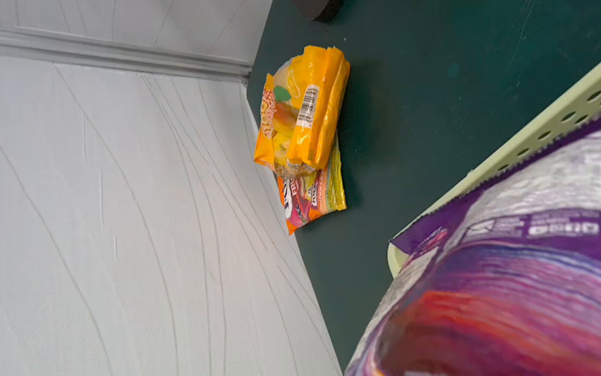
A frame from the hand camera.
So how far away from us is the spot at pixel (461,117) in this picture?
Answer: That's 30.5cm.
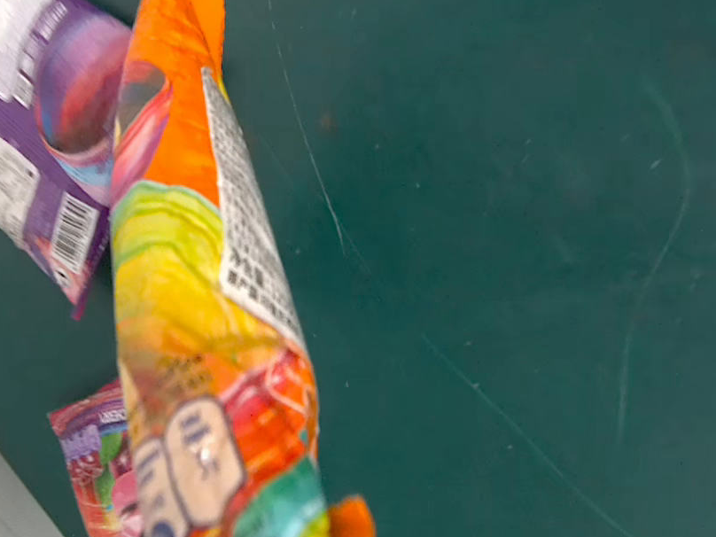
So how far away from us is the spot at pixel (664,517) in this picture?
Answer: That's 22.8cm.
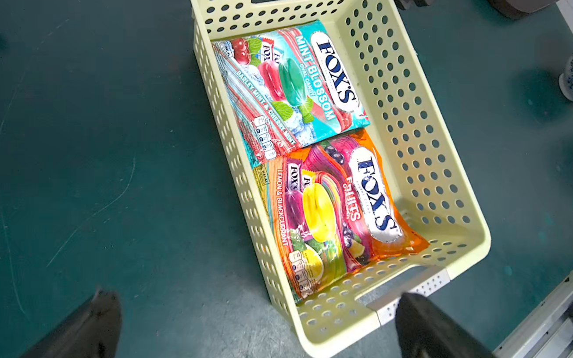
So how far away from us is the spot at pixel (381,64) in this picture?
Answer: That's 33.2cm.
